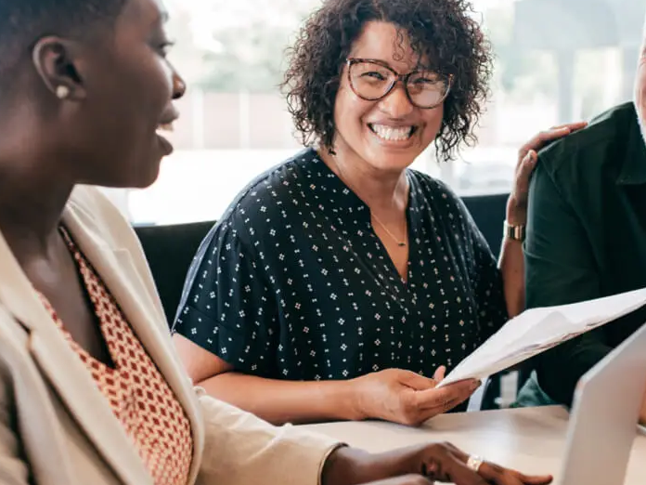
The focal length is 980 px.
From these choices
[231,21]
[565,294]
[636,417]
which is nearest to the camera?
[636,417]

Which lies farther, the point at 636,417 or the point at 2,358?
the point at 636,417

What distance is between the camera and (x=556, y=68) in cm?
371

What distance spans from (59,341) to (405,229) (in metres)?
1.11

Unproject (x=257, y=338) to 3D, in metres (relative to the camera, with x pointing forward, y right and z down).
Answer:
(1.76, -0.12, 0.17)

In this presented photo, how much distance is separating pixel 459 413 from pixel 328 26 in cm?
82

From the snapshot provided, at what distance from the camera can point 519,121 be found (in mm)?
3718

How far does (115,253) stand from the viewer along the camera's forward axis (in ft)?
4.07

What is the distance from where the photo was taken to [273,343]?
1783 mm

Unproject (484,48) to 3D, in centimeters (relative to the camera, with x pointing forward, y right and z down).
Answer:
(204, 33, -40)

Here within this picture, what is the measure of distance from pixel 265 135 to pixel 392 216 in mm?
1596

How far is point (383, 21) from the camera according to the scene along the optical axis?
6.24ft

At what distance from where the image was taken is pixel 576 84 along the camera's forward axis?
147 inches

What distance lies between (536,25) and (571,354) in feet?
7.28

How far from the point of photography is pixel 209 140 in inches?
133

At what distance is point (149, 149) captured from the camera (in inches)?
39.9

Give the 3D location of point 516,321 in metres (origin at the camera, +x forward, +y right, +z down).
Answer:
(1.43, 0.28, 0.12)

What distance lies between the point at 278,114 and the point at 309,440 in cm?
232

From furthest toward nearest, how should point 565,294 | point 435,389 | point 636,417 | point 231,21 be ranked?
point 231,21, point 565,294, point 435,389, point 636,417

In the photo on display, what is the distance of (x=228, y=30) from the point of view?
3294 millimetres

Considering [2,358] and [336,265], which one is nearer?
[2,358]

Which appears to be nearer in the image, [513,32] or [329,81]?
[329,81]

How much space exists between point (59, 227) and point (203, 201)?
2236 mm
